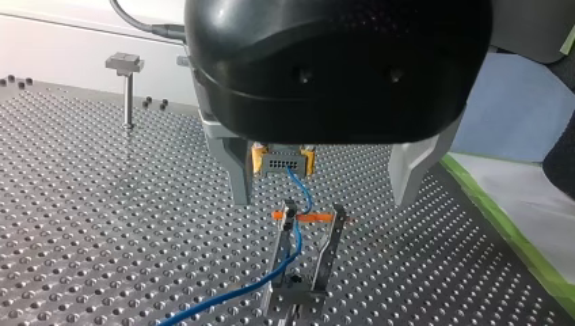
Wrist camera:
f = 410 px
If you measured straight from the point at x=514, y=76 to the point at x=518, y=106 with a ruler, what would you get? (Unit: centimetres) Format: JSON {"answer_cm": 12.4}
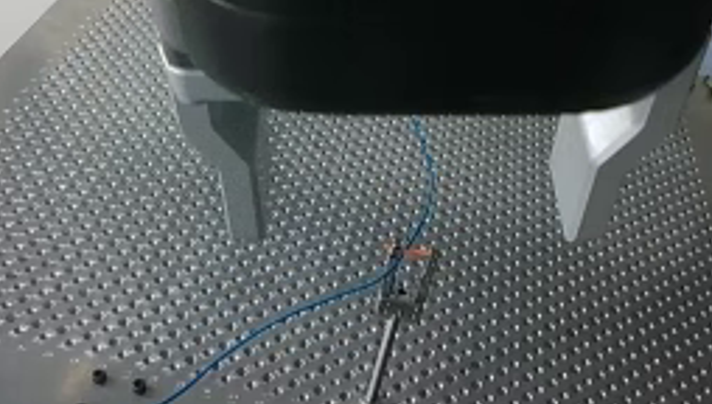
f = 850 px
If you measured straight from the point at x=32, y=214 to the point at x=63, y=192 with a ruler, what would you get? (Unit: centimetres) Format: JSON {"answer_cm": 3.7}
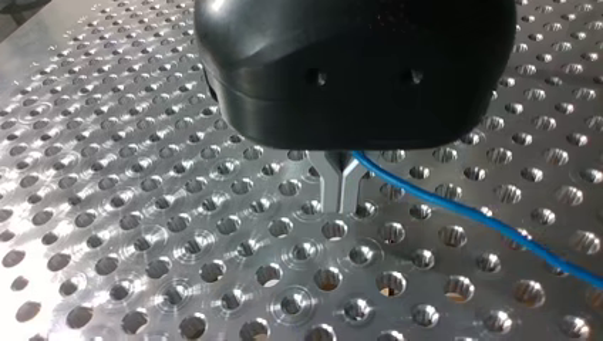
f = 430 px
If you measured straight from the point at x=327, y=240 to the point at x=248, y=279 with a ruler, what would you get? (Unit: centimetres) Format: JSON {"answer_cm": 3.1}
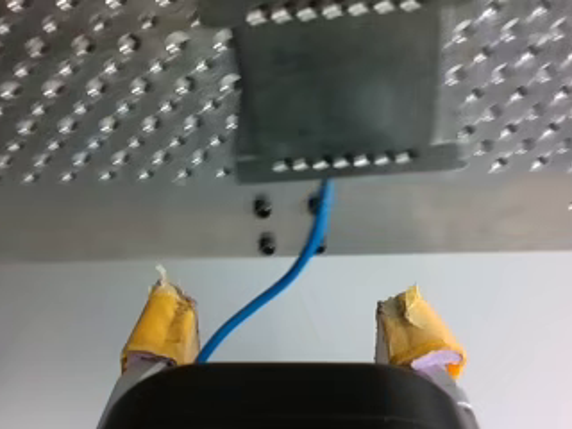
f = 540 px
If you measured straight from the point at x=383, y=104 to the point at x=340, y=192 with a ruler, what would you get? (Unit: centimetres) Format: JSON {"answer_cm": 5.6}
